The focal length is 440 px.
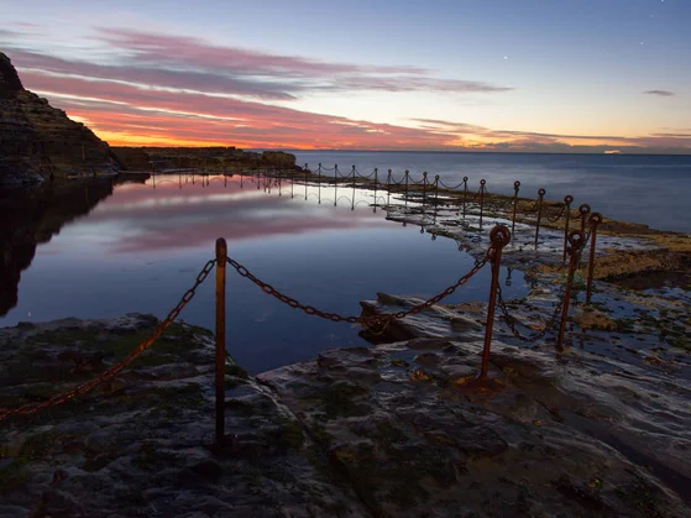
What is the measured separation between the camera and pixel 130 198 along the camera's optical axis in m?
30.7

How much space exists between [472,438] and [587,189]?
67.4 meters

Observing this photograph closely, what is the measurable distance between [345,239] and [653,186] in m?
67.6

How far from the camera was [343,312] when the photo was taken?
10297 mm

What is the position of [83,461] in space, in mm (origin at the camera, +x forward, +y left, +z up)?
(3923, 2357, -1822)

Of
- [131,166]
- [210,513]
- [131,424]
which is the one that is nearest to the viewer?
[210,513]

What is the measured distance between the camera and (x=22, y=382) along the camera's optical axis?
541 cm

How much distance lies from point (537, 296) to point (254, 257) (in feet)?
30.3

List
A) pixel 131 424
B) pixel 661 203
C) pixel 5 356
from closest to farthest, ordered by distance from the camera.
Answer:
pixel 131 424, pixel 5 356, pixel 661 203

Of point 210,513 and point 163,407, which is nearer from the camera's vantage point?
point 210,513

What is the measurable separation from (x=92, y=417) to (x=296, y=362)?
3.35 meters

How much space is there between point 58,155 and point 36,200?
24.7 metres

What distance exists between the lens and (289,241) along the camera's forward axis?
723 inches

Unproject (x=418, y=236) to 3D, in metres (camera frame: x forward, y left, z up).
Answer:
(19.97, -3.30, 1.01)

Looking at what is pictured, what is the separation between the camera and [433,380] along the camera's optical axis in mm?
6158

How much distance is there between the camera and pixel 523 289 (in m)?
11.9

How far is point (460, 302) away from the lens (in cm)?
1094

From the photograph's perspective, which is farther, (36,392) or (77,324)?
(77,324)

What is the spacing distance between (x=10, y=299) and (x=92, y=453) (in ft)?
26.6

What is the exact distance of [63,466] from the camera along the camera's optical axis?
12.5ft

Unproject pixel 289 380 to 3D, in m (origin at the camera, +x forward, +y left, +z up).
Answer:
(6.14, 0.78, -1.69)

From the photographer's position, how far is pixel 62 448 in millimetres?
4078

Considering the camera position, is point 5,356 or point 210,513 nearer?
point 210,513
